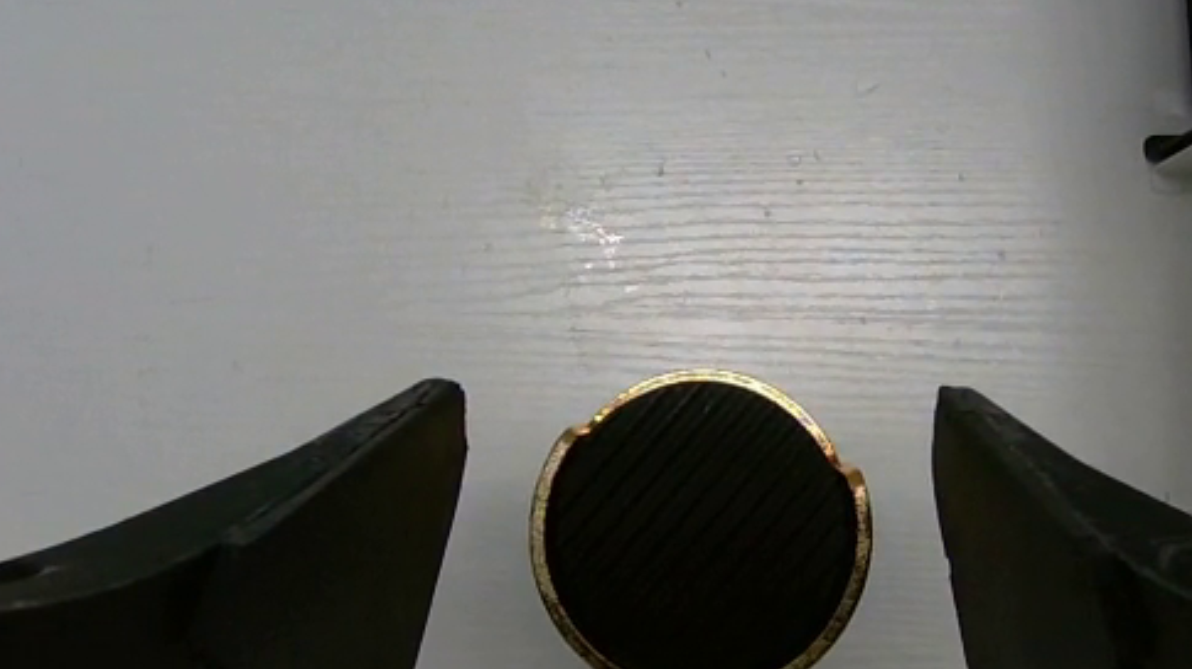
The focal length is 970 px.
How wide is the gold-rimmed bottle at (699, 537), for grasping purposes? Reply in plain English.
Approximately 4 centimeters.

